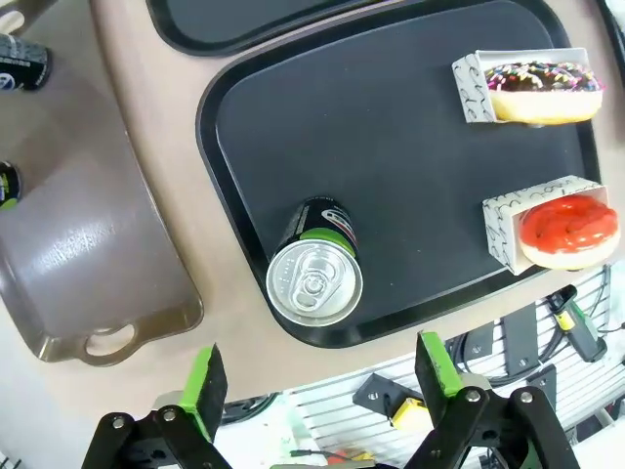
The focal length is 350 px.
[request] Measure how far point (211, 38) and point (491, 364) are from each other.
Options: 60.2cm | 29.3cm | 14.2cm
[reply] 60.2cm
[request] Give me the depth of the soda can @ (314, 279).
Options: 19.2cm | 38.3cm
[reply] 19.2cm
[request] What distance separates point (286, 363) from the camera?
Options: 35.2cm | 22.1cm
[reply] 35.2cm
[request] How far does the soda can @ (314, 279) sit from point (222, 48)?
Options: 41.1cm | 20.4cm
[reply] 20.4cm
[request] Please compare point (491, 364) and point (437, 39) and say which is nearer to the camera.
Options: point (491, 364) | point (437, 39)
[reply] point (437, 39)
